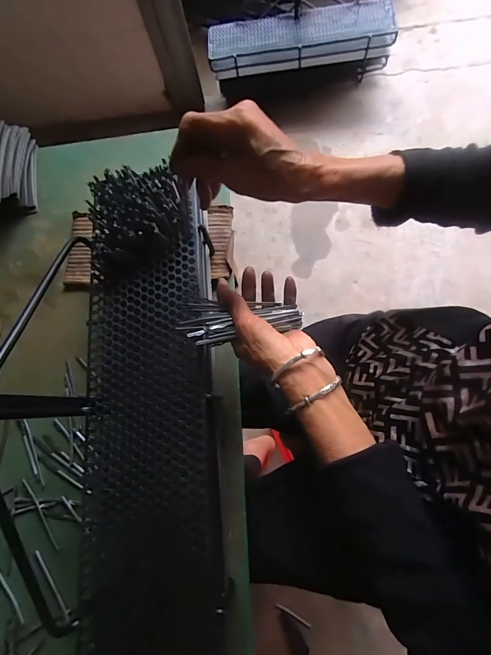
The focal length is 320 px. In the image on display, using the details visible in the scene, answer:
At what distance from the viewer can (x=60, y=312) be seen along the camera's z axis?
49.6 cm

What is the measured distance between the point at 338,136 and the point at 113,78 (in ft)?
3.026

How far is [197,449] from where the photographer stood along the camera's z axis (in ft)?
1.133

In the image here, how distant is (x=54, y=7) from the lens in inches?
41.49

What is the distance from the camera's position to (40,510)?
1.387ft

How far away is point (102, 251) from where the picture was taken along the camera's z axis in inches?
14.55

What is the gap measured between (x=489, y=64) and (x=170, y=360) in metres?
1.736

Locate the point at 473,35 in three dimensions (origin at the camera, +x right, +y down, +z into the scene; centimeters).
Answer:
(91.4, -116.9, 126.8)

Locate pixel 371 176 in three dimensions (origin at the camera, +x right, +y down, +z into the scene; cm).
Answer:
(12.0, -14.4, 30.2)

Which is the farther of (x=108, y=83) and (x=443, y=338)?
(x=108, y=83)

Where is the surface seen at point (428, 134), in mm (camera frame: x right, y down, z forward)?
(720, -758, 1247)

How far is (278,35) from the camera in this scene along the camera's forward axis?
109.1 cm

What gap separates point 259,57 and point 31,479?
1.350 m

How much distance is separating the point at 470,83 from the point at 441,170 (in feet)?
4.696

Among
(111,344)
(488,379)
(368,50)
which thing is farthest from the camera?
(368,50)

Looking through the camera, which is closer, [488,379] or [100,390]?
[488,379]

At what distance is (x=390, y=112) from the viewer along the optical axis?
46.64 inches

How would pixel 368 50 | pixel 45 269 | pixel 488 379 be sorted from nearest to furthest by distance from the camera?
pixel 488 379 < pixel 45 269 < pixel 368 50

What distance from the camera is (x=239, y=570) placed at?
1.261 feet

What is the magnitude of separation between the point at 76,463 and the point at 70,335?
0.184m

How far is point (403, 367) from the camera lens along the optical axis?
1.125ft

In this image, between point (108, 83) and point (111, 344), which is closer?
point (111, 344)

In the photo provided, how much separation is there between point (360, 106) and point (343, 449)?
151.9cm
